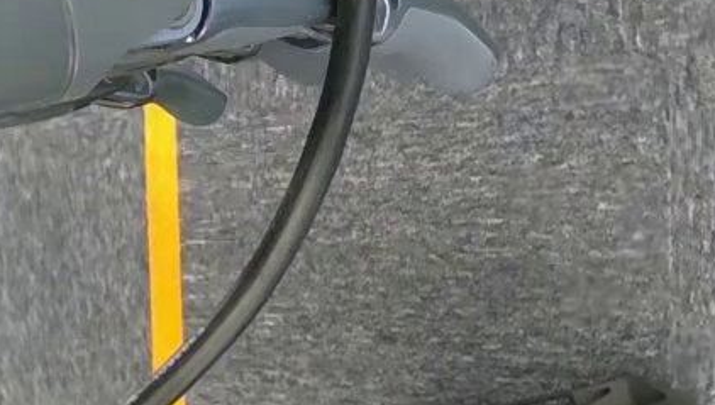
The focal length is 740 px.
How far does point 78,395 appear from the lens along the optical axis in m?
0.834

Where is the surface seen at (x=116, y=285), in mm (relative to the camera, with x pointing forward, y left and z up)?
(815, 275, -94)

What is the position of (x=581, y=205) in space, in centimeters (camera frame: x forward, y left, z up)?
(62.3, -18.4, -0.4)

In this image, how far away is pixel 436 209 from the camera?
26.52 inches

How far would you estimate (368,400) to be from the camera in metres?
0.695

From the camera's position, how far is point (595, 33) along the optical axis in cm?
61.7

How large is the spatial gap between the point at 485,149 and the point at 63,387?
56.5 cm

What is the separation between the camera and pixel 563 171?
24.80 inches

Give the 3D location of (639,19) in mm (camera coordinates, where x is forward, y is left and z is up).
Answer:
(604, -221, 143)

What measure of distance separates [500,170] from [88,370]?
52.3 centimetres

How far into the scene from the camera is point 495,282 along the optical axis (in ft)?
2.128

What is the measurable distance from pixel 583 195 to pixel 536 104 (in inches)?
3.40

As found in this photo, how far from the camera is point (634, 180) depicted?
60.6cm

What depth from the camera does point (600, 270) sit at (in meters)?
0.613

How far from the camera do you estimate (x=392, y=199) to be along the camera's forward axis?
27.17 inches

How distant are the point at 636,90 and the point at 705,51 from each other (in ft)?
0.180

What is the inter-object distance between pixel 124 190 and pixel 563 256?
470 millimetres
